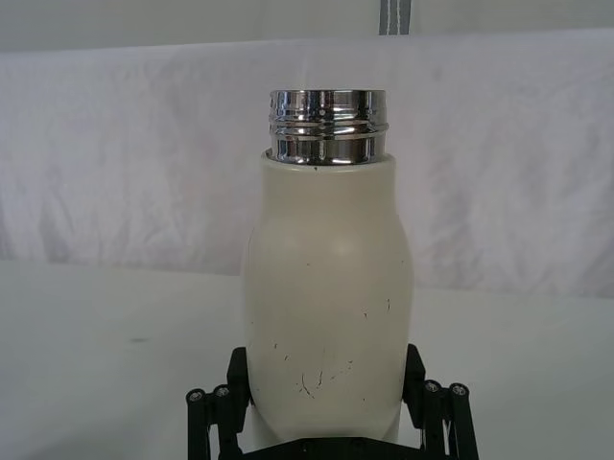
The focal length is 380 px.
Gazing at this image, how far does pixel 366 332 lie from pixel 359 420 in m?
0.039

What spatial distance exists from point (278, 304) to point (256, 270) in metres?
0.015

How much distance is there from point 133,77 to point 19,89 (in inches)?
7.50

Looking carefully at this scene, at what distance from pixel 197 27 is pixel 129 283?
1.607 feet

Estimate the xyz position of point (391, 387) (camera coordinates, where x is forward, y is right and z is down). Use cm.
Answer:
(14.8, 3.2, 6.0)

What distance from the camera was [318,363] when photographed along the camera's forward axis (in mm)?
135

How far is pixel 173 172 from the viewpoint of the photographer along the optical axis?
556 mm

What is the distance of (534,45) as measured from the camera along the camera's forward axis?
43.6 cm

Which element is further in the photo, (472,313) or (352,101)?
(472,313)

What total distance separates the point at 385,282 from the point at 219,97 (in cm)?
45.4

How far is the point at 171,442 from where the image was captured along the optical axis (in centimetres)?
26.6

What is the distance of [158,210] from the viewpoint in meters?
0.581

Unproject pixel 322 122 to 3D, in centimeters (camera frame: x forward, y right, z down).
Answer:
(11.7, 0.4, -3.5)

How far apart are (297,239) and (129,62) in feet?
1.709

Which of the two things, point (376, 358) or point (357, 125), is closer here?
point (357, 125)

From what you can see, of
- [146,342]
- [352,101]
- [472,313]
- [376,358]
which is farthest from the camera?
[472,313]

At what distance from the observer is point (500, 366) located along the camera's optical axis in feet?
1.106

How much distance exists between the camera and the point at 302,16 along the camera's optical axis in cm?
66.7

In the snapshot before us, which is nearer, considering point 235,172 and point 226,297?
point 226,297

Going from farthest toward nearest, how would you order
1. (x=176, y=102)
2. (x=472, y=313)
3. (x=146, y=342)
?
1. (x=176, y=102)
2. (x=472, y=313)
3. (x=146, y=342)

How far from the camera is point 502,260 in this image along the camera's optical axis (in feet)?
1.705

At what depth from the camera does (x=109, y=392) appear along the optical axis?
0.316 metres

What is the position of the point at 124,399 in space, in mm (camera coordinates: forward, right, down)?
(309, -154, 135)
